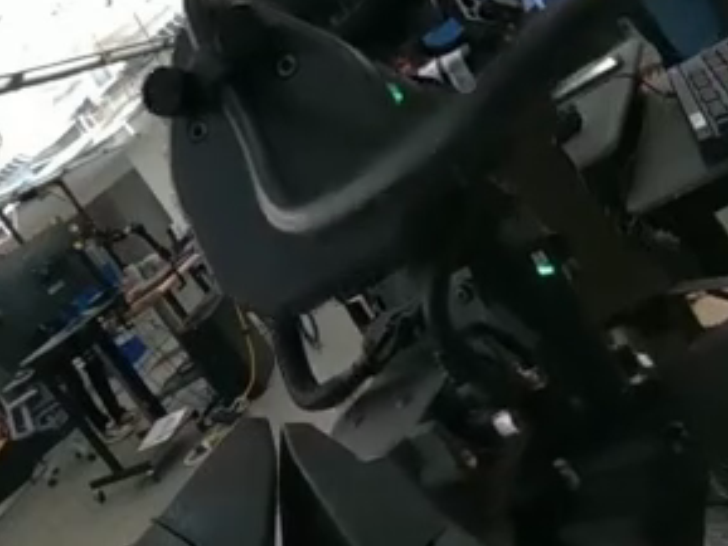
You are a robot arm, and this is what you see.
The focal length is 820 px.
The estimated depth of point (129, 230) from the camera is 531 centimetres.
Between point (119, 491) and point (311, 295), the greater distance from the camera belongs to point (119, 491).
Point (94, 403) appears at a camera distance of 475 centimetres.
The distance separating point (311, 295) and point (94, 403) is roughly 489 centimetres.
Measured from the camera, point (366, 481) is 9 centimetres away.
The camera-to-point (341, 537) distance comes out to 7 centimetres.
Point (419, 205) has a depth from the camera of 19 centimetres.
